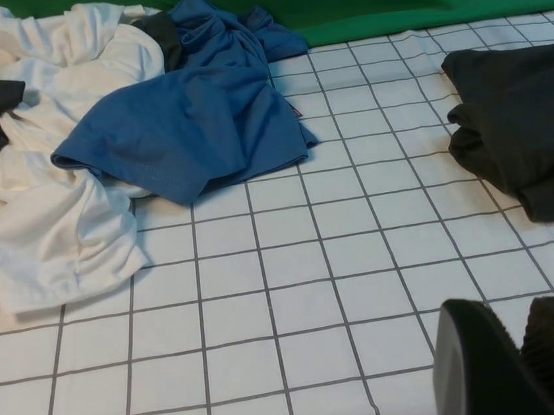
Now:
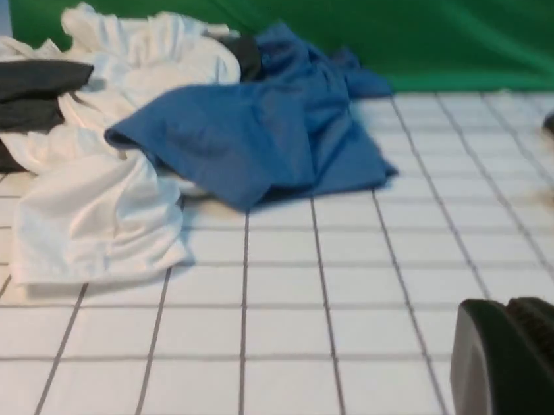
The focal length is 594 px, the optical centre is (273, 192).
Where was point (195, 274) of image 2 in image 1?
[156, 275]
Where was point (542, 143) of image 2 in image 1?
[441, 86]
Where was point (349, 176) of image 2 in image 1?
[275, 154]
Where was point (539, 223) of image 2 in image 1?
[437, 176]
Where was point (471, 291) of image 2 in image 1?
[381, 254]
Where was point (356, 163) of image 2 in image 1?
[280, 139]
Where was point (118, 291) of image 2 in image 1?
[92, 303]
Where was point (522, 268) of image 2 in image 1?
[421, 225]
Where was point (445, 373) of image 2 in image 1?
[361, 333]
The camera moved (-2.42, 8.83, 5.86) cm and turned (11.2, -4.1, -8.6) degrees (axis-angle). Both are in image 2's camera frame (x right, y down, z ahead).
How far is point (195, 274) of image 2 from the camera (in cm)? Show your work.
In image 1: (156, 275)
Lens distortion: small
Without the rotation = (156, 275) rotated by (-11.2, 4.1, 8.6) degrees = (175, 380)
Shift in y = 380 - 274 = 106 px
Pixels from centre = 380 - 192 = 188 px
Depth = (focal length * move down - pixels from centre * move ahead) / shift = (594 * 8.83 - 188 * 5.86) / 106 = (5245.02 - 1101.68) / 106 = 4143.34 / 106 = 39.1 cm
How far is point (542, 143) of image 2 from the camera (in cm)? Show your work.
In image 1: (441, 86)
Lens distortion: small
Without the rotation = (441, 86) rotated by (-11.2, 4.1, 8.6) degrees = (491, 231)
Shift in y = 231 - 143 = 88 px
Pixels from centre = 231 - 192 = 39 px
Depth = (focal length * move down - pixels from centre * move ahead) / shift = (594 * 8.83 - 39 * 5.86) / 88 = (5245.02 - 228.54) / 88 = 5016.48 / 88 = 57.0 cm
